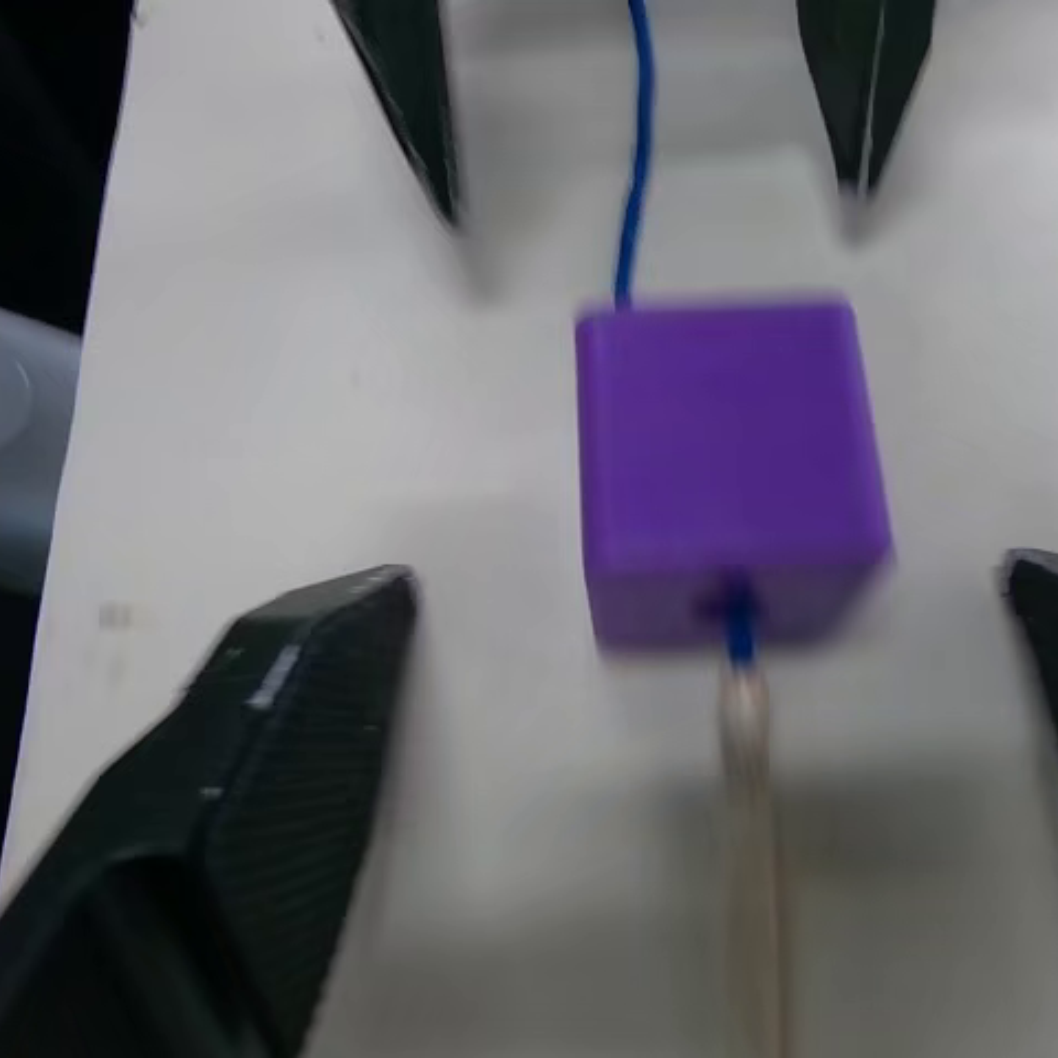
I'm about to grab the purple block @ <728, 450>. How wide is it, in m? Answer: 0.029
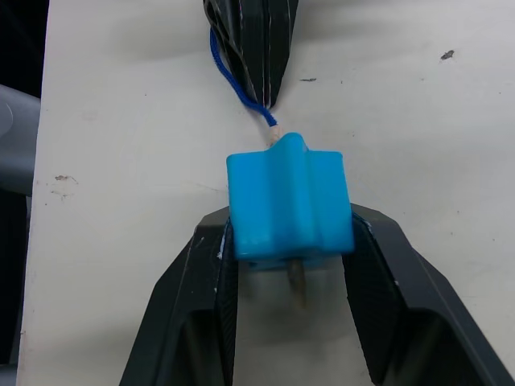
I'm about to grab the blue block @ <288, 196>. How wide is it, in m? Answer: 0.031
